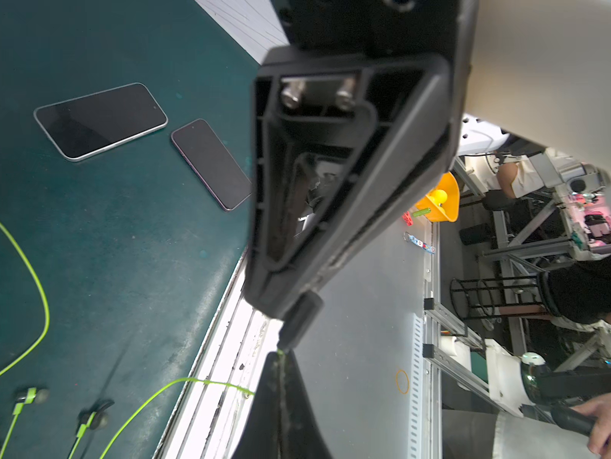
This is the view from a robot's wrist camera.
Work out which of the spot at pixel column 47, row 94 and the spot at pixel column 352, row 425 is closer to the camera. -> the spot at pixel column 47, row 94
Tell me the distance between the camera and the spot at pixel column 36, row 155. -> 10.5 inches
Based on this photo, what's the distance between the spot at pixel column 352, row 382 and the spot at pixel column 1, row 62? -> 26.6 inches
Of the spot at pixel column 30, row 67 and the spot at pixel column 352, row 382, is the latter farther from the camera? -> yes
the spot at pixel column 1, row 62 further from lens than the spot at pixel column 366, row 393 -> no
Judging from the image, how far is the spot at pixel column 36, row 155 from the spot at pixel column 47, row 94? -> 3.2 inches
